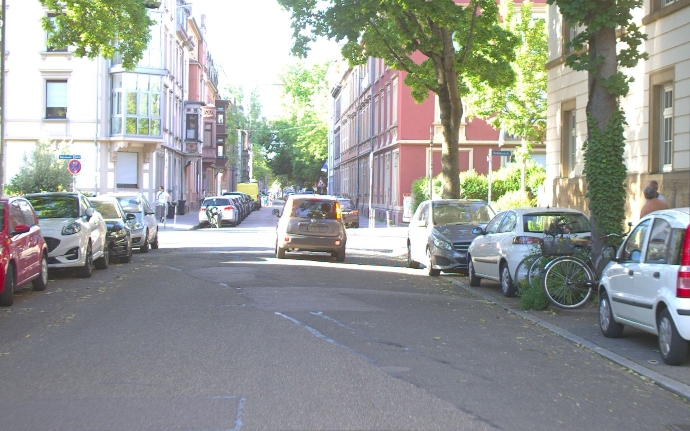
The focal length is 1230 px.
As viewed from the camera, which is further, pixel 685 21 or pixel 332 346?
pixel 685 21

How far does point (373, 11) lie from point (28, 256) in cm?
1870

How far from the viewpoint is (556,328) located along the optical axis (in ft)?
50.3

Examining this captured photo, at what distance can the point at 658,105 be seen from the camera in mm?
24710

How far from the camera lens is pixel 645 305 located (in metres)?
12.9

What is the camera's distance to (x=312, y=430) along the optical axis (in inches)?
309

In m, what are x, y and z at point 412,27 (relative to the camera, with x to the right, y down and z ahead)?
(1.79, -4.72, 31.79)

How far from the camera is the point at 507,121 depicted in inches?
1934

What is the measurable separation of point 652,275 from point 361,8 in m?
20.4

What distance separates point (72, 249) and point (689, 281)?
12.2 metres

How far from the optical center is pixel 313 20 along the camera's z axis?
32.1 metres

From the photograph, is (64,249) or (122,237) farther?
(122,237)

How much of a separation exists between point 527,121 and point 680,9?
2496 cm

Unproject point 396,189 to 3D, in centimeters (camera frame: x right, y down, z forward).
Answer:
(288, -115, 6647)

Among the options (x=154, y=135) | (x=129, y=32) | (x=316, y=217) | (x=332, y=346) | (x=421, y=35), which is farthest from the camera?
(x=154, y=135)

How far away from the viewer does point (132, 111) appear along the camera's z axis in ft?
195

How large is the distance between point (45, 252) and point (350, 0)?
1747 cm

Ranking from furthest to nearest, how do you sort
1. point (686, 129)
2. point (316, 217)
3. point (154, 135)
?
point (154, 135), point (316, 217), point (686, 129)

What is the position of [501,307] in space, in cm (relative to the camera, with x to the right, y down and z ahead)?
(231, 139, 1783)

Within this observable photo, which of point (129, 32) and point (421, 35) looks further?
point (129, 32)

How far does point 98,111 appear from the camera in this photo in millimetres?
60025

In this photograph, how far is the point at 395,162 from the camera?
66.5m

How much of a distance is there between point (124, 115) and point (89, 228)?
39067 millimetres
